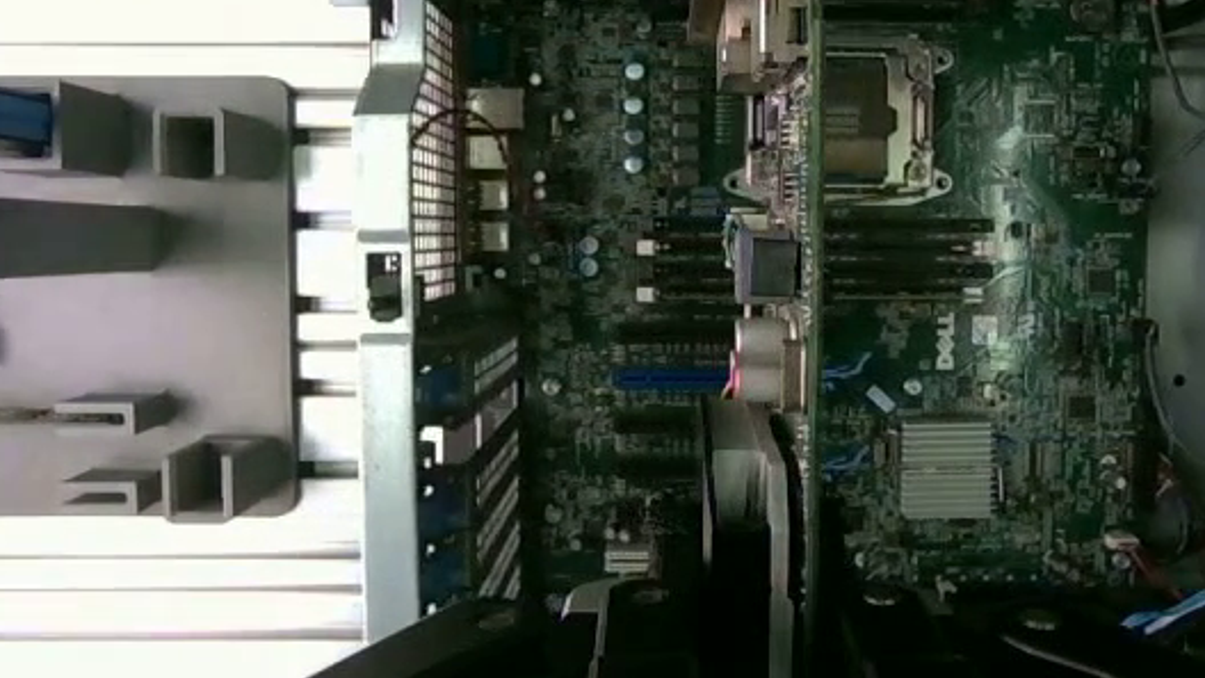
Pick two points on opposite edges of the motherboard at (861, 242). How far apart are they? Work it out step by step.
Real span ≈ 30.3 cm
Opposite edges: (478, 251), (1144, 237)
Span in pixels = sqrt((1144 - 478)^2 + (251 - 237)^2) = 666 px
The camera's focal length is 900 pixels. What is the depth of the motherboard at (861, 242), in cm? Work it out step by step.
Distance = focal length * real span / span in pixels = 900 * 30.3 / 666 = 40.9 cm
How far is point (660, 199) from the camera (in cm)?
40.7
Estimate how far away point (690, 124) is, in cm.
40.0
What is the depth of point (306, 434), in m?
0.429
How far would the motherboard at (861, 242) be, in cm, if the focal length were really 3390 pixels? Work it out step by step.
Distance = focal length * real span / span in pixels = 3390 * 30.3 / 666 = 154.2 cm
